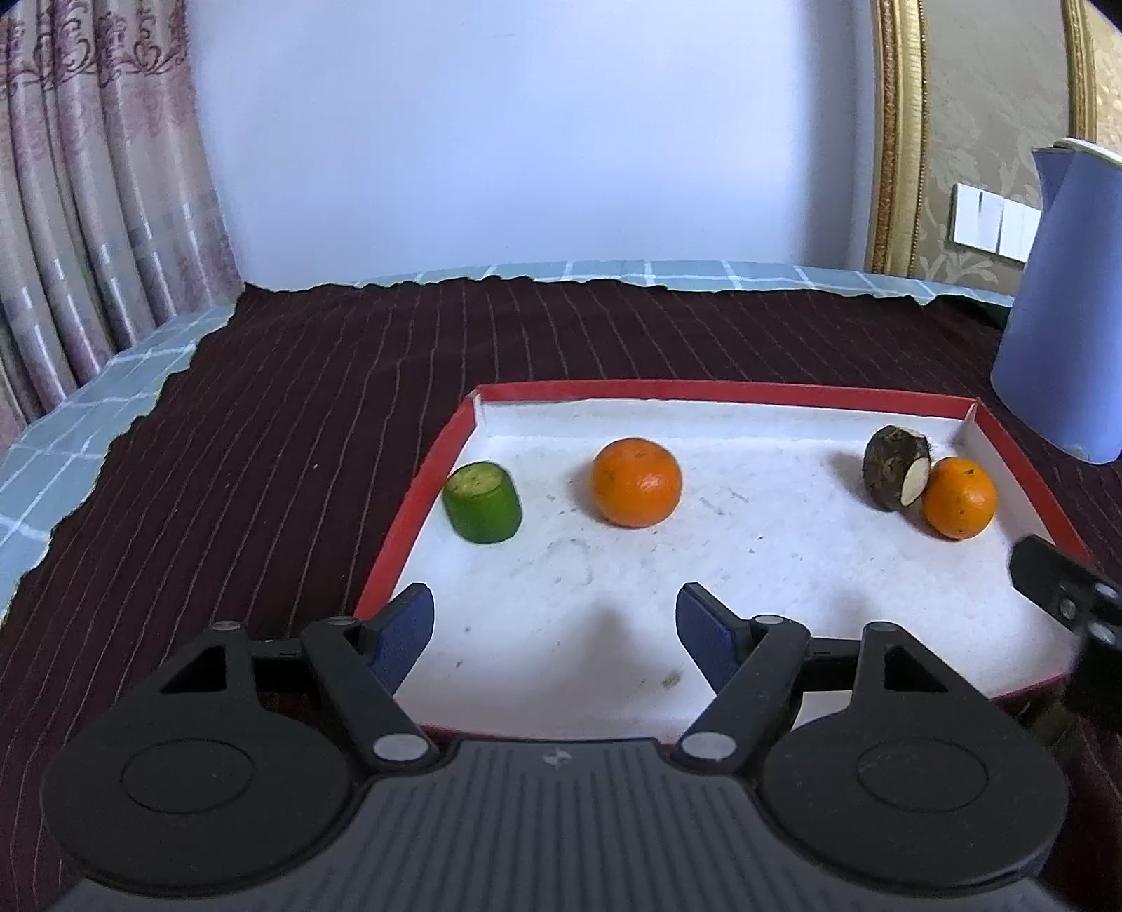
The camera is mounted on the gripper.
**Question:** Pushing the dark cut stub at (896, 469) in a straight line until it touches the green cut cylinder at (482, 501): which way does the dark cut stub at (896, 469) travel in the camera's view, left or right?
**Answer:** left

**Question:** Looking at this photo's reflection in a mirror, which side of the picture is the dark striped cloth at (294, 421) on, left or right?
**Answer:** right

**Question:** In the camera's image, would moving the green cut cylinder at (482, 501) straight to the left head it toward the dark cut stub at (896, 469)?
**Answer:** no

